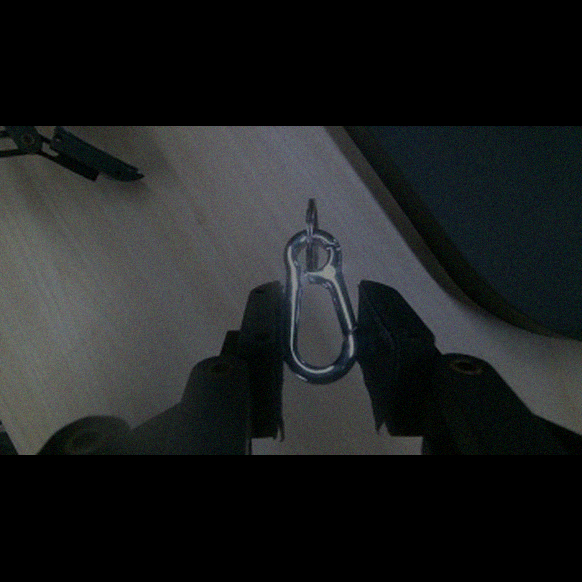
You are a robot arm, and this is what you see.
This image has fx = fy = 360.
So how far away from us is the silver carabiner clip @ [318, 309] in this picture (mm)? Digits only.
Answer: 178
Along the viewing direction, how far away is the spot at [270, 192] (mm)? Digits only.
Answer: 184
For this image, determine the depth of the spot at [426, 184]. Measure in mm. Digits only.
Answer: 176
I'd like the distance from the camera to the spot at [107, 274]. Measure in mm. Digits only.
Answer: 189
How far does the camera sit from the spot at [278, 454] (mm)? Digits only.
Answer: 176
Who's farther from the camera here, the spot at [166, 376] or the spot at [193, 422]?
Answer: spot at [166, 376]
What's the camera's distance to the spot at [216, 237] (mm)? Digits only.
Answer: 185
